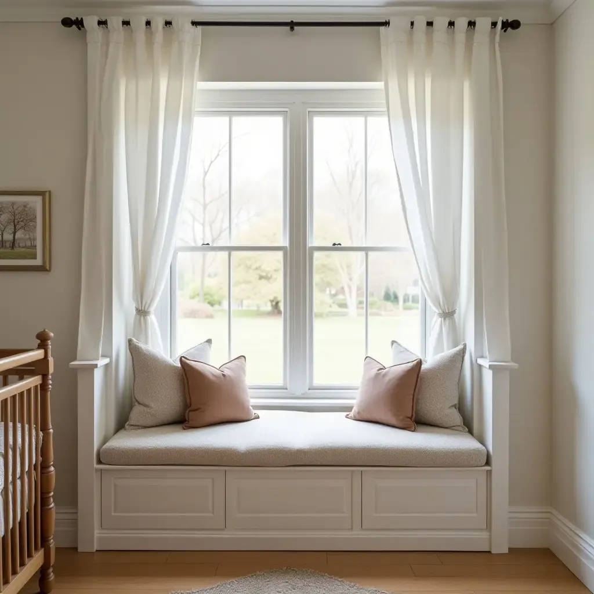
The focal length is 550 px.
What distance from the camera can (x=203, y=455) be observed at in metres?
2.63

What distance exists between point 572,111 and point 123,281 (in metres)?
2.46

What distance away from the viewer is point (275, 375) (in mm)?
3332

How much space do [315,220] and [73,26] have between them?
1669mm

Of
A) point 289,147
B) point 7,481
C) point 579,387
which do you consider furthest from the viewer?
point 289,147

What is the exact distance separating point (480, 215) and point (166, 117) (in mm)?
1735

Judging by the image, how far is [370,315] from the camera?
10.9ft

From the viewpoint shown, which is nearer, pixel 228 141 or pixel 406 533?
pixel 406 533

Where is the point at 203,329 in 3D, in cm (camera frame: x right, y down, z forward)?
(-56, 19, 333)

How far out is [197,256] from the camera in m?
3.31

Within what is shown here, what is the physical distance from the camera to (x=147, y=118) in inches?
117

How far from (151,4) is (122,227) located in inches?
46.7

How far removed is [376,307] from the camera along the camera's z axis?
10.9ft

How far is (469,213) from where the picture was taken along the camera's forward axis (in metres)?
2.97

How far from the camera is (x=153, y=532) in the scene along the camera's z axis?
269cm

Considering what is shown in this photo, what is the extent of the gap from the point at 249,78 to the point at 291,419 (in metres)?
1.87

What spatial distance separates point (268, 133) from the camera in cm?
329

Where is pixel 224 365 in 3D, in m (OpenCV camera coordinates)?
(-0.40, 0.38, 3.03)

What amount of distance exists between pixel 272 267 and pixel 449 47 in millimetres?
1542

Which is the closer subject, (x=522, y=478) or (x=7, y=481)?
(x=7, y=481)

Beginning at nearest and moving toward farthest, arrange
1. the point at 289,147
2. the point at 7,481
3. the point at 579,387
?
the point at 7,481 → the point at 579,387 → the point at 289,147

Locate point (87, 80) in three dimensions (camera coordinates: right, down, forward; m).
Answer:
(-1.11, -1.14, 2.91)
